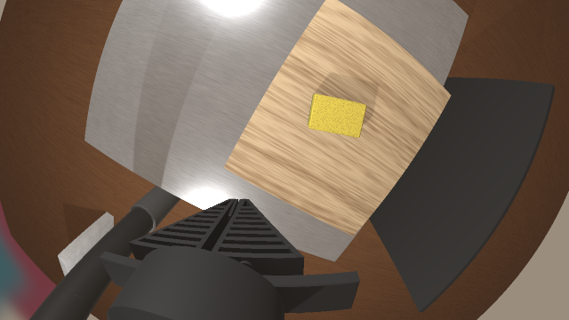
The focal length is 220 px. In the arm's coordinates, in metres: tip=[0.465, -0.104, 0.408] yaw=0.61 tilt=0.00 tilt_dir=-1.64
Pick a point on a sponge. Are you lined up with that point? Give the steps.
Sponge: at (336, 116)
Where the gripper would land: (271, 128)
Gap right in the picture ≈ 0.124 m
Gap up in the picture ≈ 0.028 m
Picture right, in the arm's axes = (cos(yaw), sin(yaw)) = (cos(0.61), sin(0.61)) = (0.820, 0.573)
Picture up, in the arm's axes = (-sin(yaw), cos(yaw)) = (-0.573, 0.820)
Move = gap right * picture right + gap up * picture up = 0.124 * (0.820, 0.573) + 0.028 * (-0.573, 0.820) = (0.086, 0.094) m
Goal = tip + move = (0.465, -0.104) + (0.086, 0.094) = (0.551, -0.010) m
Length of the move = sqrt(0.086^2 + 0.094^2) = 0.127 m
Lined up (within 0.02 m)? 0.127 >= 0.02, so no
